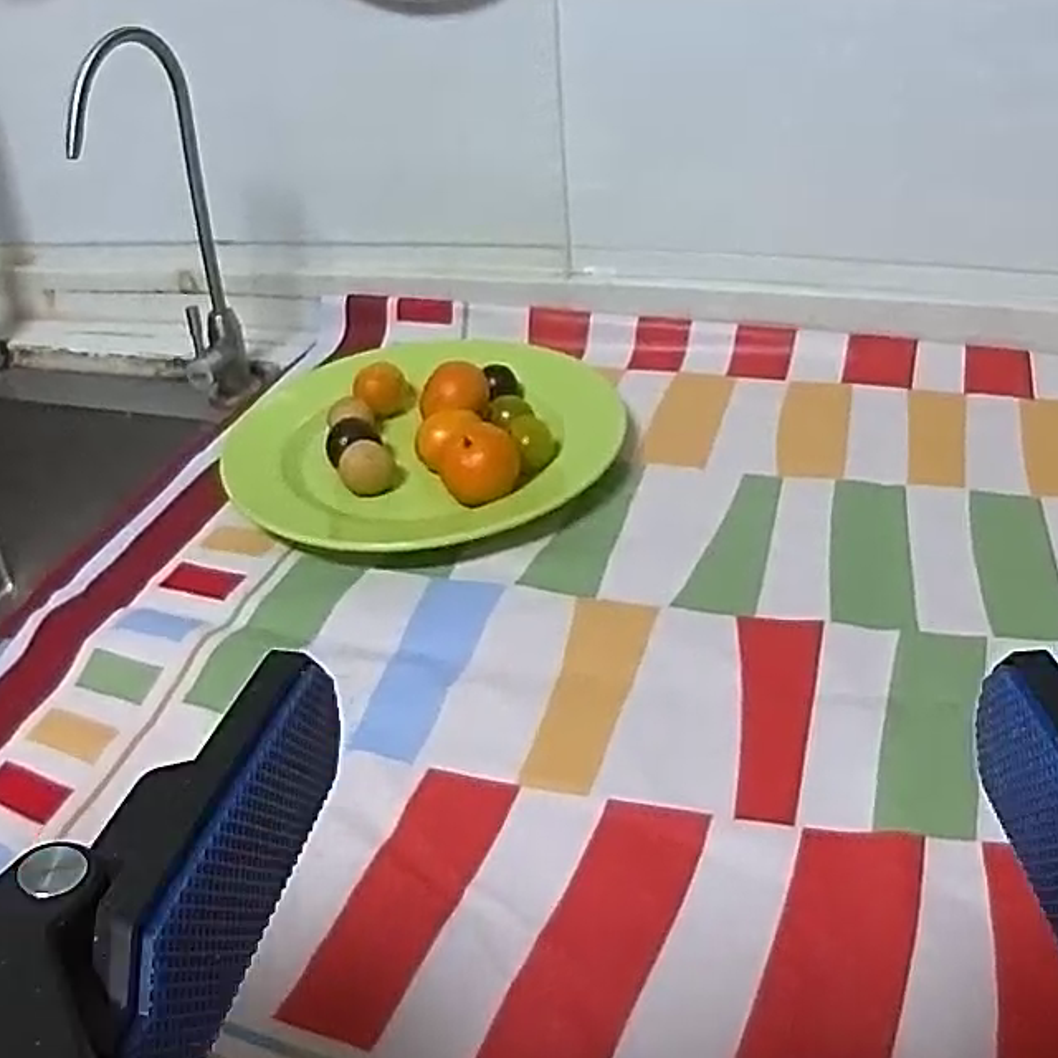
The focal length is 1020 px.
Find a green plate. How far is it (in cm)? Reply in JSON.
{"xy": [280, 481], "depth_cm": 50.1}
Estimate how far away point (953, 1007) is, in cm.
25.1
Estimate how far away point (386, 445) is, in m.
0.547
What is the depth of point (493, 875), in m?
0.303
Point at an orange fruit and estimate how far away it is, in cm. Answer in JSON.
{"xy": [481, 467], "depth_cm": 47.9}
